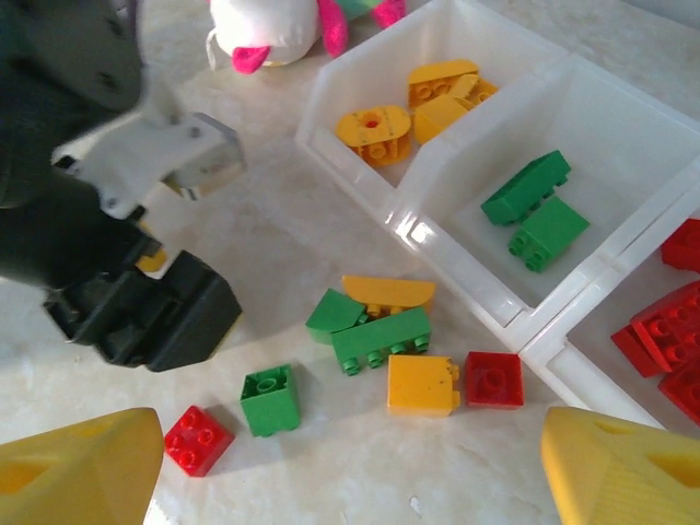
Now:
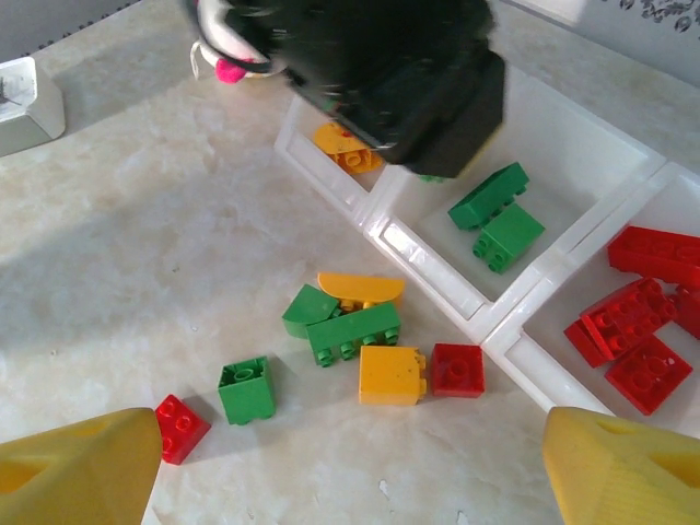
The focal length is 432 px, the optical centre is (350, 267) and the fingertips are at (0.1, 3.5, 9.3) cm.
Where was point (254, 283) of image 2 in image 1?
[277, 287]
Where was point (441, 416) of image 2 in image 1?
[475, 429]
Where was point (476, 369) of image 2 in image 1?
[514, 379]
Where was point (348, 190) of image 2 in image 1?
[372, 186]
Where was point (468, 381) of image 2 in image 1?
[505, 392]
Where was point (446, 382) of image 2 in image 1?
[481, 393]
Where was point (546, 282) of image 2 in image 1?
[594, 288]
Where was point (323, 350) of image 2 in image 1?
[349, 360]
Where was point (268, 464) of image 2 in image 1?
[294, 478]
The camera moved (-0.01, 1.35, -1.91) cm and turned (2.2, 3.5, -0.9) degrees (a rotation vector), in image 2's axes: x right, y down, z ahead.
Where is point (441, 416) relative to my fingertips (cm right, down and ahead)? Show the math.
Match in image 1: (475, 429)
Lens distortion: small
With the camera's turn undone = (475, 429) rotated by (-2.2, -3.5, 0.9) degrees = (446, 447)
Parallax in y = 447 - 416 = 31 px
Pixels from centre = 447 - 267 = 180 px
Depth = (focal length * move down - pixels from centre * move ahead) / parallax = (432 * 1.35 - 180 * (-1.91)) / 31 = (583.2 - (-343.8)) / 31 = 927 / 31 = 29.9 cm
Right of the camera = (x - centre x) * depth / focal length = (441 - 350) * 29.9 / 432 = 6.3 cm
Down from the camera = (y - centre y) * depth / focal length = (416 - 267) * 29.9 / 432 = 10.3 cm
Offset = (right, down, depth) - fingertips = (6.3, 10.3, 29.9) - (0.1, 3.5, 9.3) = (6.2, 6.8, 20.6) cm
Between the fingers? no
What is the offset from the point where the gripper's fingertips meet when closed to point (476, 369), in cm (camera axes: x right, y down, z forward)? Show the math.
Match in image 1: (514, 379)
Lens distortion: small
With the camera's turn undone = (514, 379) rotated by (-2.2, -3.5, 0.9) degrees = (484, 397)
Parallax in y = 397 - 369 = 28 px
Pixels from centre = 397 - 267 = 130 px
Depth = (focal length * move down - pixels from centre * move ahead) / parallax = (432 * 1.35 - 130 * (-1.91)) / 28 = (583.2 - (-248.3)) / 28 = 831.5 / 28 = 29.7 cm
Right of the camera = (x - centre x) * depth / focal length = (476 - 350) * 29.7 / 432 = 8.7 cm
Down from the camera = (y - centre y) * depth / focal length = (369 - 267) * 29.7 / 432 = 7.0 cm
Offset = (right, down, depth) - fingertips = (8.7, 7.0, 29.7) - (0.1, 3.5, 9.3) = (8.6, 3.5, 20.4) cm
Between the fingers? no
